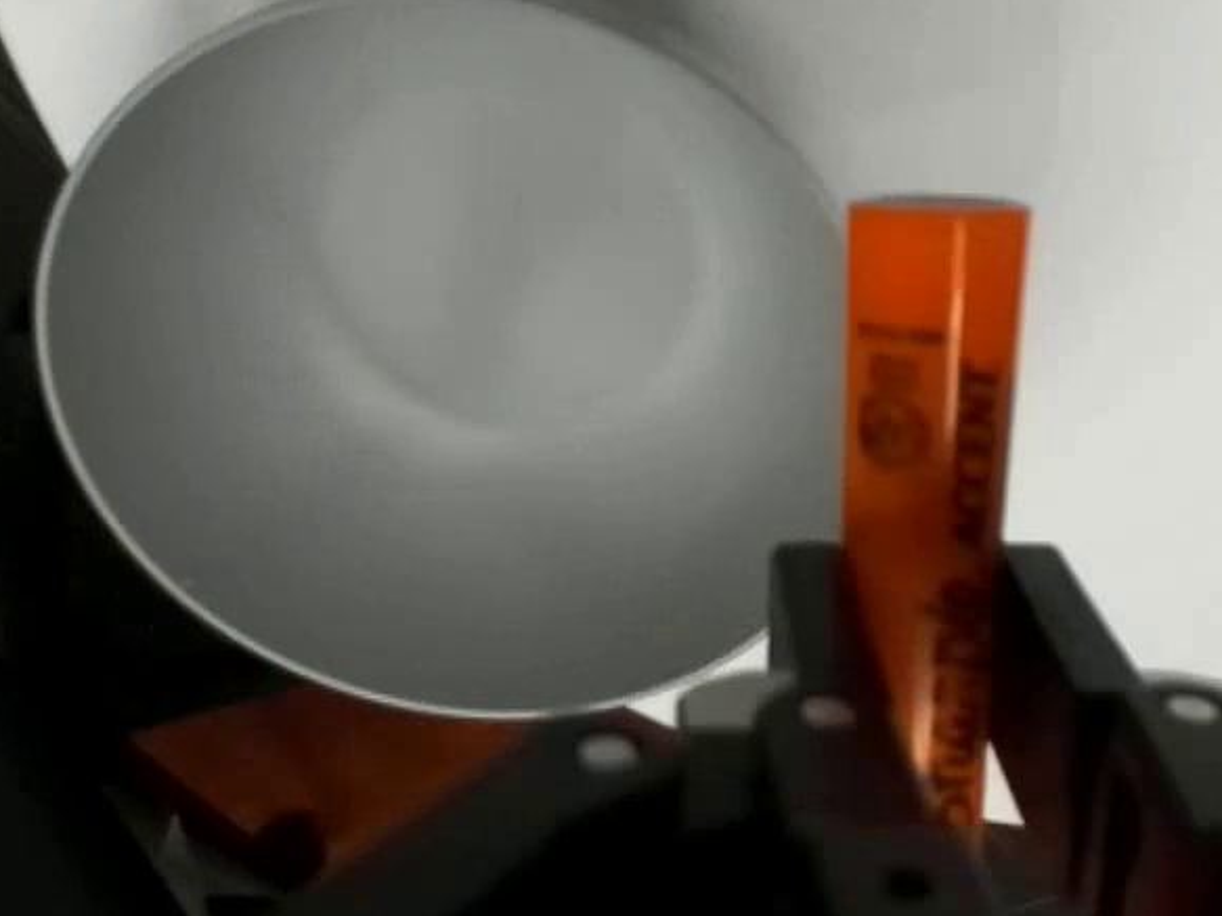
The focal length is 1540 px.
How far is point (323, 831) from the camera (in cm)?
154.6
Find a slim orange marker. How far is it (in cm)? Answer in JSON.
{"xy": [940, 411], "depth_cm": 15.3}
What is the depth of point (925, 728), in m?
0.162
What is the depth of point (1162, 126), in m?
0.335
